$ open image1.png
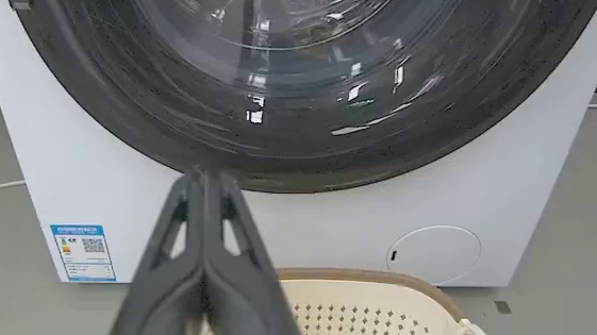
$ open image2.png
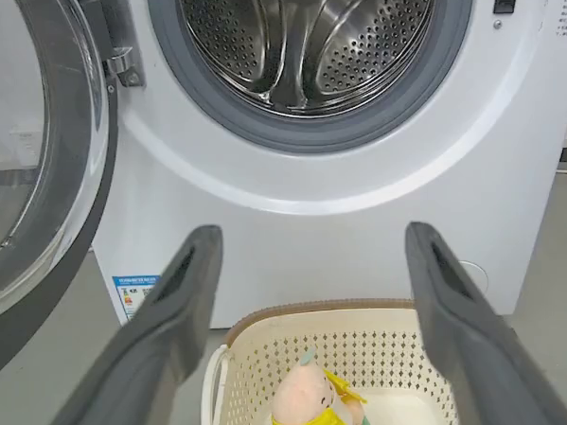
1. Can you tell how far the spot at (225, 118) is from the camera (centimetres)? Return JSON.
{"answer_cm": 55.4}
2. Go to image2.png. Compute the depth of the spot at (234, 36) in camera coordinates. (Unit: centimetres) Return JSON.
{"answer_cm": 83.1}
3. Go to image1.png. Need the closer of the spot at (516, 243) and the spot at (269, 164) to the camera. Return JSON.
{"answer": "spot at (269, 164)"}
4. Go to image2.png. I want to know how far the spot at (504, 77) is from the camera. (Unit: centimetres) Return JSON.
{"answer_cm": 50.5}
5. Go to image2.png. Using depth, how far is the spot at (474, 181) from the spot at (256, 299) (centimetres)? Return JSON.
{"answer_cm": 34.6}
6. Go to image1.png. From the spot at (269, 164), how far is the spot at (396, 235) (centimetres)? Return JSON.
{"answer_cm": 22.1}
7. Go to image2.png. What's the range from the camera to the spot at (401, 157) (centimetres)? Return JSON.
{"answer_cm": 56.5}
